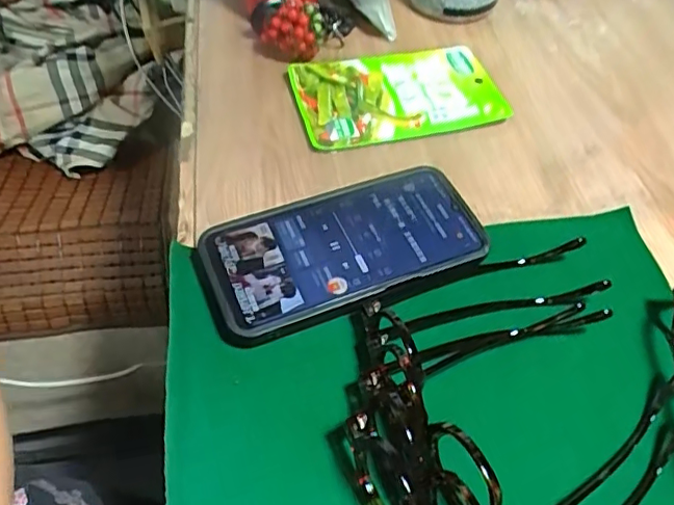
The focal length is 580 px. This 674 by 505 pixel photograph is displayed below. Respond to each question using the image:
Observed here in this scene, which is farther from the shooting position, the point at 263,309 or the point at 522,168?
the point at 522,168

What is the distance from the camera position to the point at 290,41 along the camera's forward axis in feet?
1.583

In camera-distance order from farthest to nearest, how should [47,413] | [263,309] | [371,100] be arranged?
[47,413]
[371,100]
[263,309]

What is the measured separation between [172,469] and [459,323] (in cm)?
17.0

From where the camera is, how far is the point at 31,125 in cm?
100.3

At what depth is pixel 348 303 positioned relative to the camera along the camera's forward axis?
13.03 inches

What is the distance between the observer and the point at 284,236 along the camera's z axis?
0.349 meters

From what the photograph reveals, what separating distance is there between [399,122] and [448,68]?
0.090 m

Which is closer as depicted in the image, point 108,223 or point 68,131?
point 108,223

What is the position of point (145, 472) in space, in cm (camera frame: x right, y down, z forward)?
(-32.7, 37.5, 99.5)

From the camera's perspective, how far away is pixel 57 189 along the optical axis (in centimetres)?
93.4

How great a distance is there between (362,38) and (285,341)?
1.069ft

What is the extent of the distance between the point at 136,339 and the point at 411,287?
63.8cm

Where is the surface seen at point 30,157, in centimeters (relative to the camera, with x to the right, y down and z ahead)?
(-50.6, -15.7, 96.5)

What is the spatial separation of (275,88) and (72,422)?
73.8cm

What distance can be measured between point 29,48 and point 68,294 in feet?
1.650

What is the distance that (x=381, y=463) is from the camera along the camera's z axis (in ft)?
0.899

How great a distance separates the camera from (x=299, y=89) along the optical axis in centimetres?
45.9

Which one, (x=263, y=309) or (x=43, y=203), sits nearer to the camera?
(x=263, y=309)

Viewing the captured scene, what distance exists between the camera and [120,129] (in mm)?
976

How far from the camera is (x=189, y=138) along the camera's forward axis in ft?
1.416

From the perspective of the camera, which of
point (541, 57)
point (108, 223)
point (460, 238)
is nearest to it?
point (460, 238)

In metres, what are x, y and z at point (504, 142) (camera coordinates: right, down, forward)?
(0.127, -0.083, 0.440)
